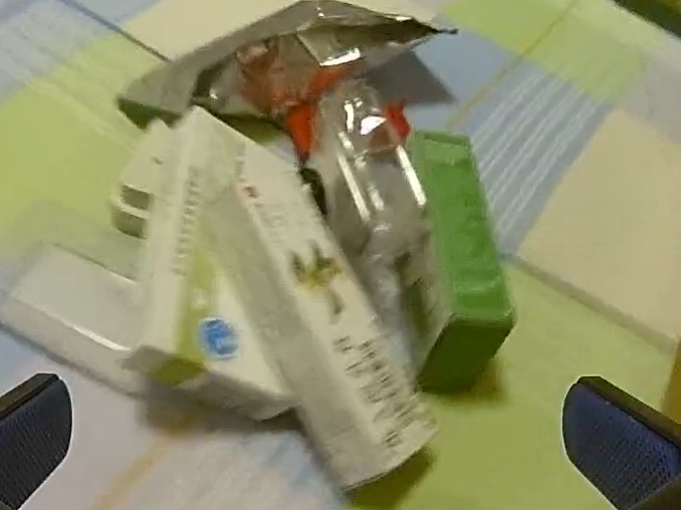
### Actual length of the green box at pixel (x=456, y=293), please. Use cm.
12.3cm

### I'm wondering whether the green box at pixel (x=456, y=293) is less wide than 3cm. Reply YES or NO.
NO

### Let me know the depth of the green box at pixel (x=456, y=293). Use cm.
30.2cm

